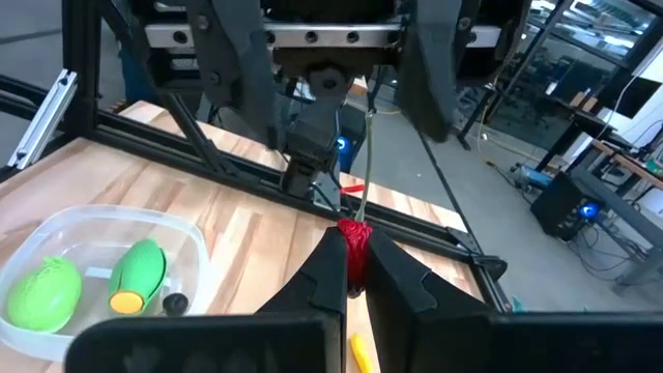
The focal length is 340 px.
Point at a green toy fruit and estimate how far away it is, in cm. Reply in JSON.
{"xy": [45, 295], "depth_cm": 28.1}
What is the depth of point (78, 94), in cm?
49.6
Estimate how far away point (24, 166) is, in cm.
44.5
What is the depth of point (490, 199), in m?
3.311
